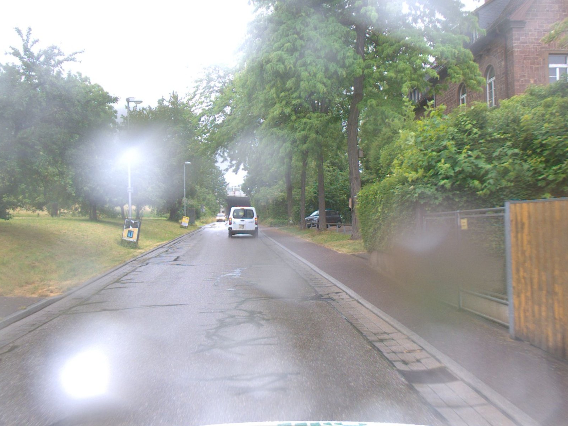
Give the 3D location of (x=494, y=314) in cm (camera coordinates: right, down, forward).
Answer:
(275, 126, 746)

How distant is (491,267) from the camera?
1043 cm

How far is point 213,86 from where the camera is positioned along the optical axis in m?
48.0

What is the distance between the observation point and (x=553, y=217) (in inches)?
230

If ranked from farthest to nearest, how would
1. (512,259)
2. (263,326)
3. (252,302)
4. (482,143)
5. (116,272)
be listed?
(116,272) > (482,143) > (252,302) > (263,326) > (512,259)

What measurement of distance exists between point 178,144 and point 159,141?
2397 millimetres

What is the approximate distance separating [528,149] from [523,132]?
53 cm

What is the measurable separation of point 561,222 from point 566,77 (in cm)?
782

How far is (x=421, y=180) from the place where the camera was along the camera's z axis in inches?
413

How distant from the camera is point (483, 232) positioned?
10.4 metres

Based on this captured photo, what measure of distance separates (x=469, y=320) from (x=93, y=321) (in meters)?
5.40

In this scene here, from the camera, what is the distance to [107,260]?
1861 cm

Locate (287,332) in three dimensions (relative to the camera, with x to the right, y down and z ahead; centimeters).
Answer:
(5, 147, 739)

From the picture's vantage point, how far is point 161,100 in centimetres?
6405

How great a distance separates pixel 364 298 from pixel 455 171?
2709 mm

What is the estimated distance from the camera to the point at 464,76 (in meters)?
20.6

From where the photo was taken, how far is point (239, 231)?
3371cm

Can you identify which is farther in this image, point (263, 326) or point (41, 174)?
point (41, 174)

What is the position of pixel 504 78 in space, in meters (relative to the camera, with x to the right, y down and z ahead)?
(11.15, -6.46, 28.76)

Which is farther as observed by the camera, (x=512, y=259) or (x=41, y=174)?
(x=41, y=174)

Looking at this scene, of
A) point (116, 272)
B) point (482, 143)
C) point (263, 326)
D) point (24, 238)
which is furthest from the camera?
point (24, 238)

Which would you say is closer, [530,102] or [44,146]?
[530,102]

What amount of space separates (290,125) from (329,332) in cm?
2208
